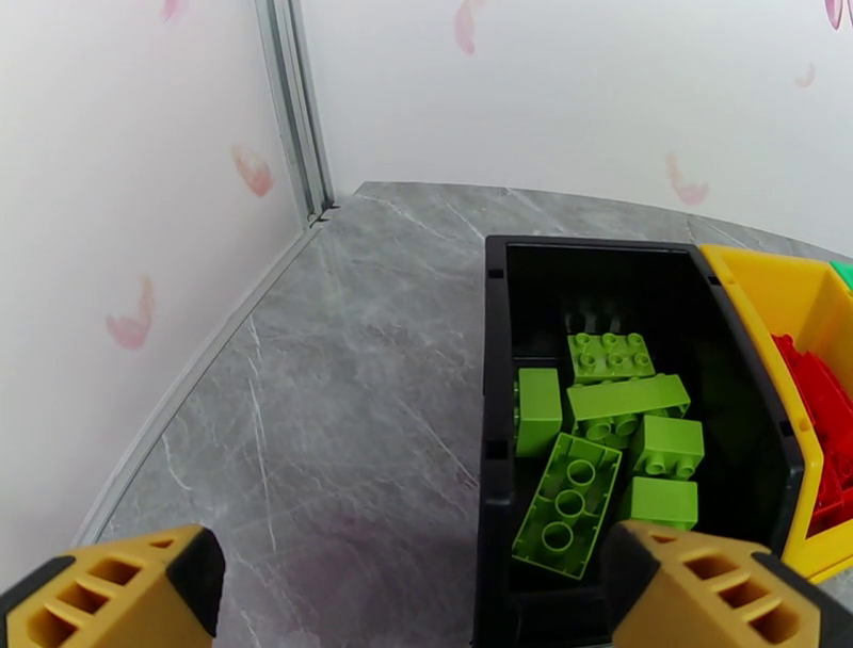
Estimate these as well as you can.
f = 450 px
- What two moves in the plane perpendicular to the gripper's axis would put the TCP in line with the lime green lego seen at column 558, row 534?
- Right 5.6cm; down 6.1cm.
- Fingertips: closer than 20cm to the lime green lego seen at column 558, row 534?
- Yes.
